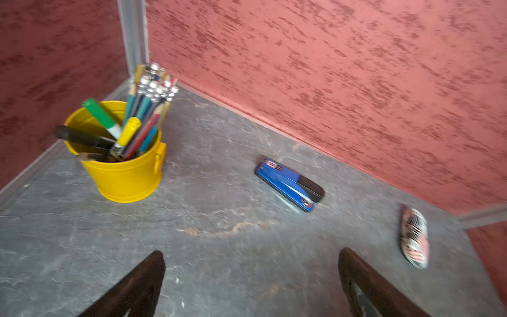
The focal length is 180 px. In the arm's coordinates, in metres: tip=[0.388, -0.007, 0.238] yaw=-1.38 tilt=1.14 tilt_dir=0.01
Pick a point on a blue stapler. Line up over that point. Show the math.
Blue stapler: pixel (298, 188)
Going straight down, the gripper lands at: (193, 283)
Error right in the image ~ 0.180 m
Error up in the image ~ 0.159 m
Image right, in the arm's axes = (cos(yaw), sin(yaw)) = (cos(-1.38), sin(-1.38)) = (0.190, -0.982)
Image up, in the arm's axes = (-sin(yaw), cos(yaw)) = (0.982, 0.190)
Move = error right * image right + error up * image up = 0.180 * (0.190, -0.982) + 0.159 * (0.982, 0.190) = (0.190, -0.147) m
New position = tip + move = (0.388, -0.007) + (0.190, -0.147) = (0.578, -0.154) m
Distance to move = sqrt(0.190**2 + (-0.147)**2) = 0.240 m
Lined up already (within 0.02 m)? 0.240 >= 0.02, so no
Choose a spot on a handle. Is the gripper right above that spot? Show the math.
Handle: pixel (161, 148)
Going straight down, the gripper lands at: (193, 283)
Error right in the image ~ -0.083 m
Error up in the image ~ 0.137 m
Image right, in the arm's axes = (cos(yaw), sin(yaw)) = (cos(-1.38), sin(-1.38)) = (0.190, -0.982)
Image up, in the arm's axes = (-sin(yaw), cos(yaw)) = (0.982, 0.190)
Move = error right * image right + error up * image up = -0.083 * (0.190, -0.982) + 0.137 * (0.982, 0.190) = (0.119, 0.108) m
New position = tip + move = (0.388, -0.007) + (0.119, 0.108) = (0.507, 0.101) m
Distance to move = sqrt(0.119**2 + 0.108**2) = 0.161 m
Lined up (within 0.02 m)? 0.161 >= 0.02, so no
